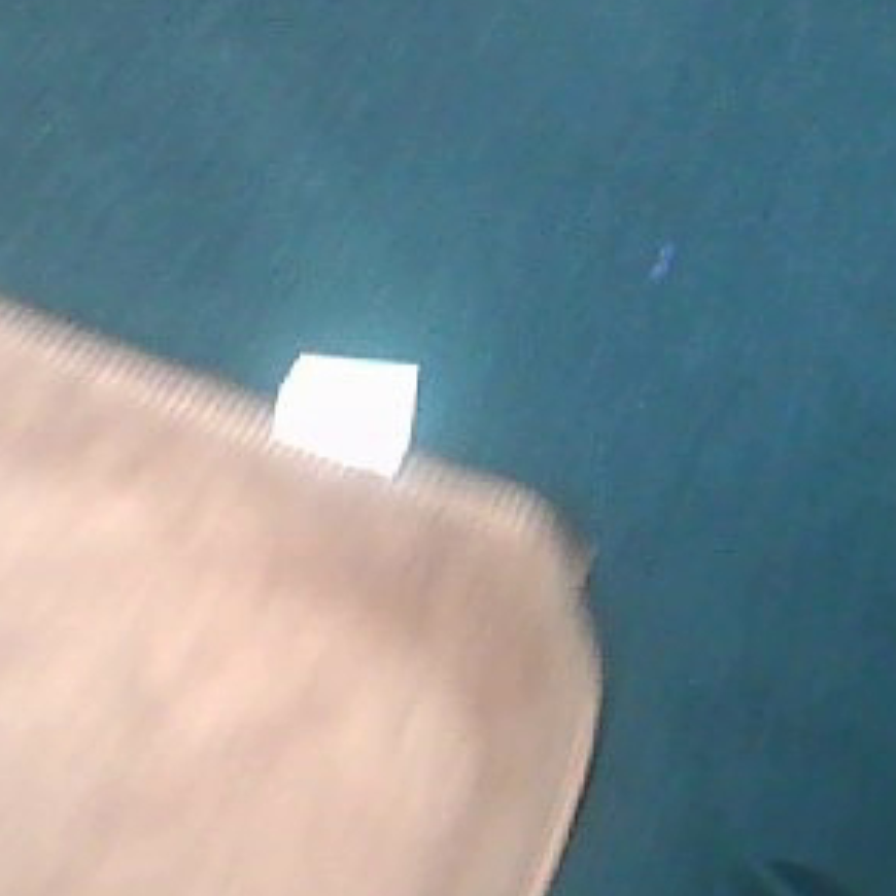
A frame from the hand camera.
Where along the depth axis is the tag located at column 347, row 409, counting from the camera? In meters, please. The tag located at column 347, row 409 sits about 0.322 meters away.
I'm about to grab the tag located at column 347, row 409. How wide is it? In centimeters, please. roughly 2.9 centimeters
